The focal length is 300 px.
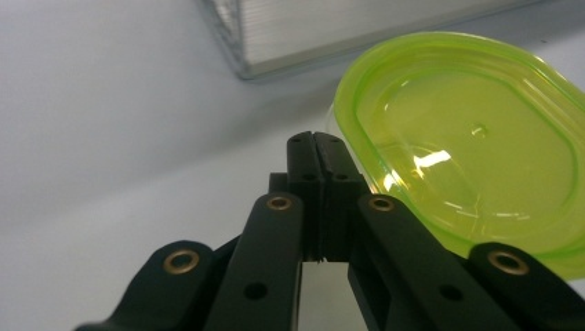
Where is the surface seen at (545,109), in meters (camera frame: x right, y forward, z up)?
(0.162, 0.188, 0.035)

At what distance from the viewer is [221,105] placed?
179 millimetres

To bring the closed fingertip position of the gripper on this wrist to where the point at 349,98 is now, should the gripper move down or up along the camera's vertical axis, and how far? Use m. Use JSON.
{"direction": "up", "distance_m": 0.044}

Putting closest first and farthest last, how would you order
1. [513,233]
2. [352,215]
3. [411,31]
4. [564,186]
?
[352,215] → [513,233] → [564,186] → [411,31]

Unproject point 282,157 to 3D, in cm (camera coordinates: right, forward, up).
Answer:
(-0.5, 16.4, 0.4)

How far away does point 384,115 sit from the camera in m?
0.178

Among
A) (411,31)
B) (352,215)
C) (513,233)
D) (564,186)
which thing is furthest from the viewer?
(411,31)

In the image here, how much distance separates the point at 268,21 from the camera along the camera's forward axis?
19.7 centimetres

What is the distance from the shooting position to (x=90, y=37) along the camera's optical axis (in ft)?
0.658

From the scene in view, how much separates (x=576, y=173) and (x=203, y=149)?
0.207 metres

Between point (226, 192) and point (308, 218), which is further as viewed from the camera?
point (226, 192)

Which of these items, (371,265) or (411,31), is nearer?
(371,265)

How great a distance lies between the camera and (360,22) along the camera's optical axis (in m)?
0.205

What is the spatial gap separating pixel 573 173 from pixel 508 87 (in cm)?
6.6

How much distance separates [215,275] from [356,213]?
37 mm

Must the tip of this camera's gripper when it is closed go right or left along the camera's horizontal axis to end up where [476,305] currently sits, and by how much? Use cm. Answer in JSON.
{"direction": "right", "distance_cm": 1.9}

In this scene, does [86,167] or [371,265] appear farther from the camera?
[86,167]

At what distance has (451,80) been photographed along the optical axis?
7.69 inches

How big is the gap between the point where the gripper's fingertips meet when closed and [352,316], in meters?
0.060

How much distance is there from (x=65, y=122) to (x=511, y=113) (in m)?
0.264

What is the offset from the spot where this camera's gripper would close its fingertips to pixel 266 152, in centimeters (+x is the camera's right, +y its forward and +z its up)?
(-2.4, 5.2, 1.4)

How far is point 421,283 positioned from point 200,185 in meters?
0.121

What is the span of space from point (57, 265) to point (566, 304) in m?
0.166

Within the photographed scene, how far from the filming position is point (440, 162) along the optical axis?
16.4 cm

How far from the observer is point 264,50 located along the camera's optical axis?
0.183 meters

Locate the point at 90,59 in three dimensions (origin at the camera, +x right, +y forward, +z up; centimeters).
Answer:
(-12.9, 19.1, 6.8)

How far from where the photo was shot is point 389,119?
0.177 m
